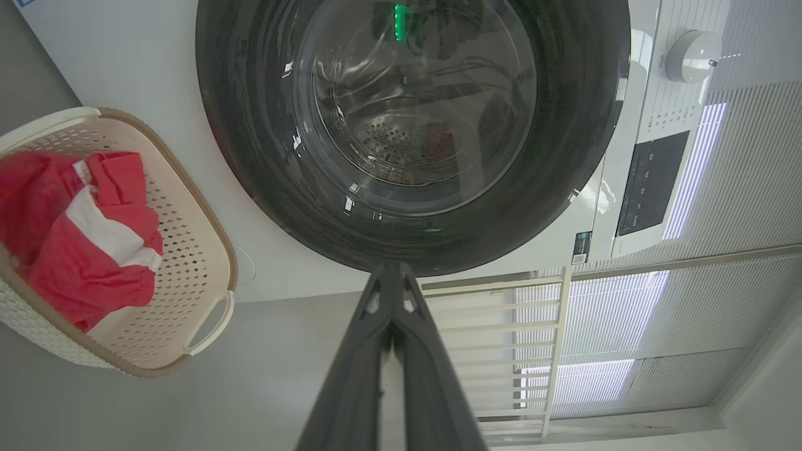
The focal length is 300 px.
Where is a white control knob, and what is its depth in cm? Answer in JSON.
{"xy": [694, 54], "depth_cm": 31.1}
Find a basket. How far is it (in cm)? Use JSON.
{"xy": [138, 342], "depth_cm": 36.1}
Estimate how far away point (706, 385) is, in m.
1.72
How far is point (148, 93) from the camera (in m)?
0.37
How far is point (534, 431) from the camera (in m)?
1.82
